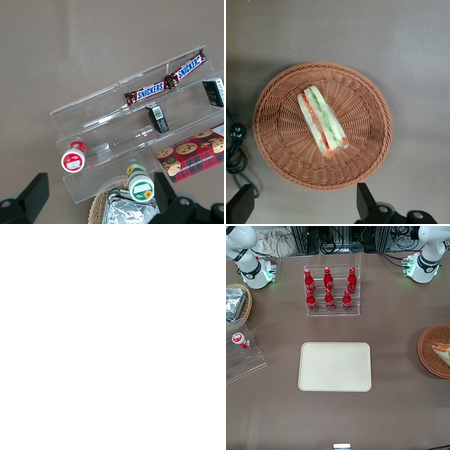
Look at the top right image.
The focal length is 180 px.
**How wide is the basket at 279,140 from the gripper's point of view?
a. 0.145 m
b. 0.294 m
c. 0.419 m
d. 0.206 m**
b. 0.294 m

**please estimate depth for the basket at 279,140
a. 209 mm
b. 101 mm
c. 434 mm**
c. 434 mm

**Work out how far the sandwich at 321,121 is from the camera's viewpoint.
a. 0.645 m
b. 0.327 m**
b. 0.327 m

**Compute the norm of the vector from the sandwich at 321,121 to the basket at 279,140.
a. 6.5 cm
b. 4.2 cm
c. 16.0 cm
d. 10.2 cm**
c. 16.0 cm

